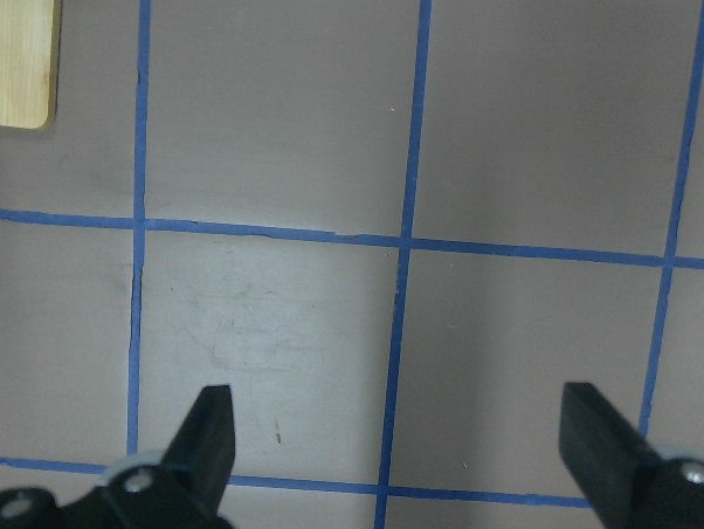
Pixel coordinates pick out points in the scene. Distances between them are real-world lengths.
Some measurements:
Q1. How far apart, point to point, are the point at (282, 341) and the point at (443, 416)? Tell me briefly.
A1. About 16.7cm, straight-line.

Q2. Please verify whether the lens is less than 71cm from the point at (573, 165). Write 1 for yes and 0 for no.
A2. 1

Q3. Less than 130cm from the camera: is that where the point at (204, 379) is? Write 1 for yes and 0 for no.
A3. 1

